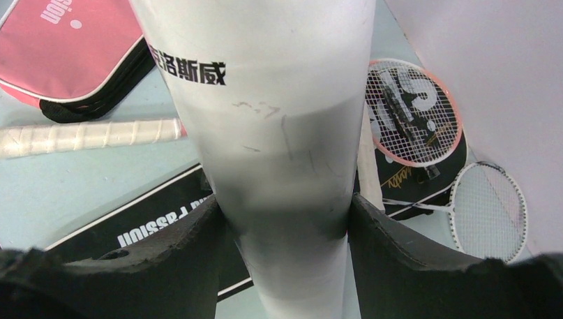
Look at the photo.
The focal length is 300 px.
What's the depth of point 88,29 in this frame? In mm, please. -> 329 millimeters
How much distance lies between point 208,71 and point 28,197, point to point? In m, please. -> 0.305 meters
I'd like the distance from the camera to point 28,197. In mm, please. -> 280 millimeters
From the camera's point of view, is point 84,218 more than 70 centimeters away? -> nope
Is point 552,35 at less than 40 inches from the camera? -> yep
